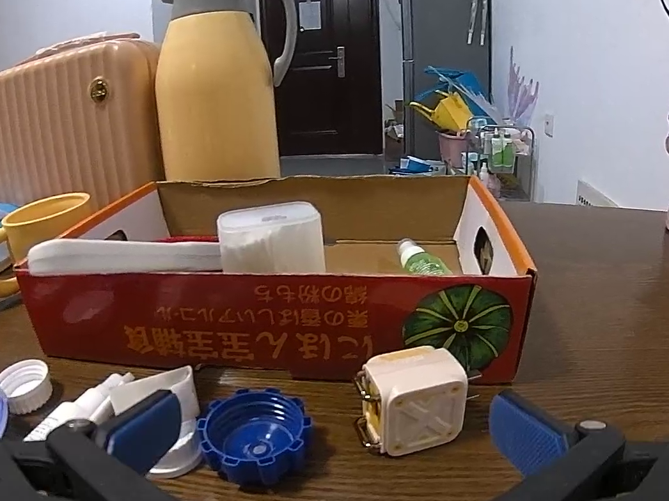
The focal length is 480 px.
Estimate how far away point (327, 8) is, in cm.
411.0
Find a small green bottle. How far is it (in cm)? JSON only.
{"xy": [422, 259], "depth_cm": 35.2}
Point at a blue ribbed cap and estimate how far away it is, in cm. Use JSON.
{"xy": [252, 445], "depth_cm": 21.5}
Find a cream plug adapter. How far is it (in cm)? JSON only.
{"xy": [412, 398], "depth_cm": 20.4}
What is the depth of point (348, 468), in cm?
21.3
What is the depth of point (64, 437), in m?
0.078
